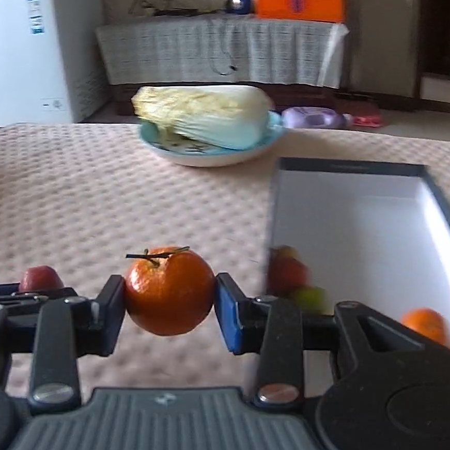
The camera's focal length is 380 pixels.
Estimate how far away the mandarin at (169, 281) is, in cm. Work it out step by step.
Actual span ~ 3.1 cm
Edges: (169, 246), (169, 336)
Span in the image = 336 - 246 = 90 px
Depth = focal length * actual span / span in the image = 380 * 3.1 / 90 = 13.1 cm
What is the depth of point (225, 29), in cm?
167.5
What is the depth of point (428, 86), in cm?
230.3
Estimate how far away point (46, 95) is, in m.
1.92
